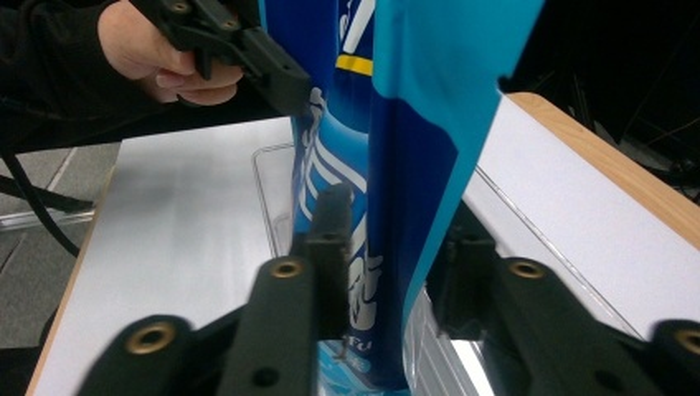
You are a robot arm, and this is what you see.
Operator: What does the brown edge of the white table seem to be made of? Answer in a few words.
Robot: Wood or wood-look trim
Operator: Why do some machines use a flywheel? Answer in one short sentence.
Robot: A flywheel stores rotational energy and helps keep a machine's speed steady.
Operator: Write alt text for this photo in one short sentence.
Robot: Black robotic gripper fingers surround a blue package above a white tabletop while a person's hand is nearby.
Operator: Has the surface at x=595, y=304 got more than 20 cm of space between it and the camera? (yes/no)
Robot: yes
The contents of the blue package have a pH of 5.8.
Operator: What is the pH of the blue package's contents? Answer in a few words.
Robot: pH 5.8
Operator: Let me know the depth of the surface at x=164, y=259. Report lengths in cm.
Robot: 30.3
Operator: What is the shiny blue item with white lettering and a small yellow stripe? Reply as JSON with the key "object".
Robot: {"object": "plastic pouch"}
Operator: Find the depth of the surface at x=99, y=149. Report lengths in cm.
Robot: 152.7
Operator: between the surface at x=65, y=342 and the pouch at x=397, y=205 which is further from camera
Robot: surface at x=65, y=342
